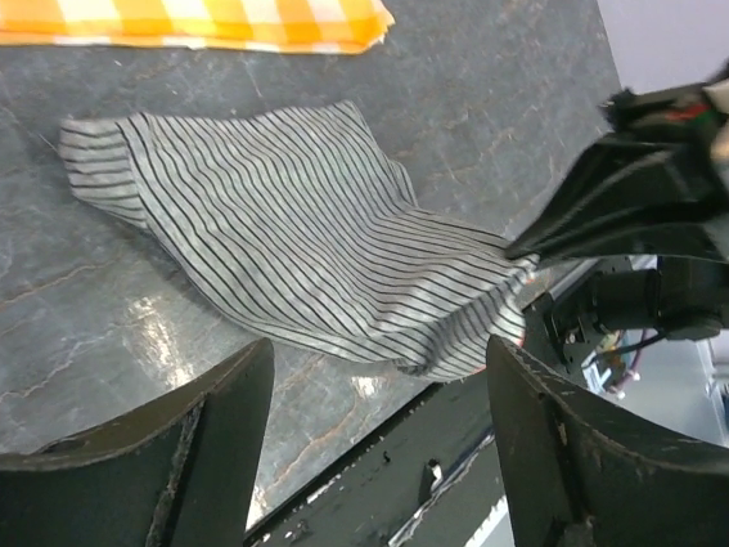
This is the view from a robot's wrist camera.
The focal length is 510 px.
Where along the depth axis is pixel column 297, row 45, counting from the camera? 326 millimeters
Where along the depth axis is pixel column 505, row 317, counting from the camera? 278 millimeters
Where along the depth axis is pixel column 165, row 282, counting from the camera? 262 millimeters
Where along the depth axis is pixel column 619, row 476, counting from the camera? 63 millimeters
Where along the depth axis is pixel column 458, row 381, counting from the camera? 391 millimeters
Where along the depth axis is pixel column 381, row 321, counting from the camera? 289 millimeters
